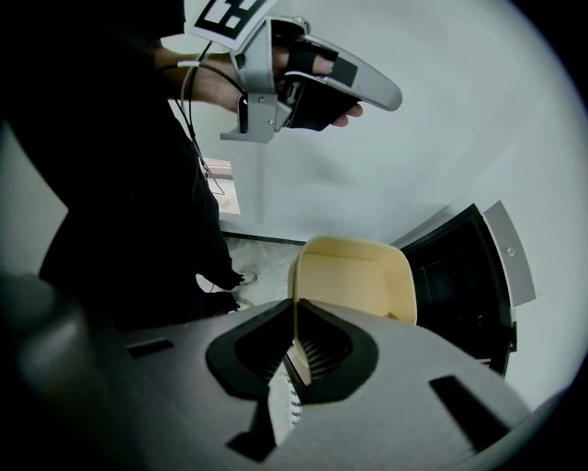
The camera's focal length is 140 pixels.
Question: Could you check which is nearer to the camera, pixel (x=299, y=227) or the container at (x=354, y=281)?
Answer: The container at (x=354, y=281), it seems.

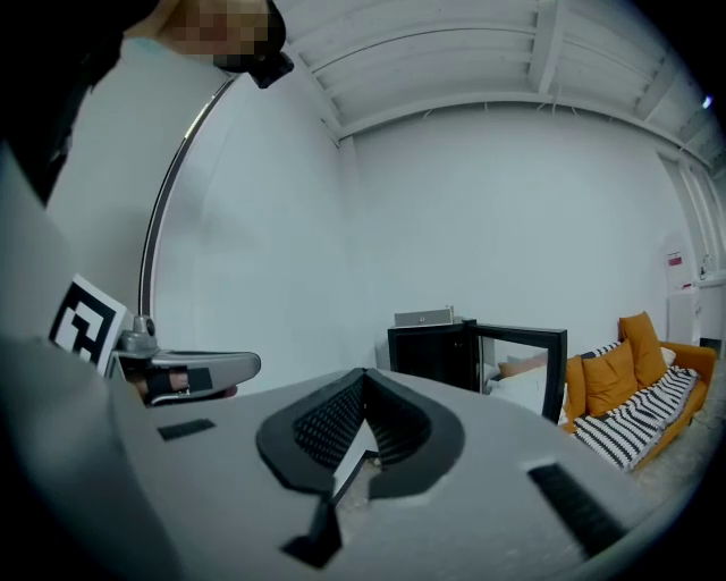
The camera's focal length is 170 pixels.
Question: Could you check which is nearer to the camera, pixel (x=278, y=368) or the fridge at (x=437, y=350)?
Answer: Pixel (x=278, y=368), it seems.

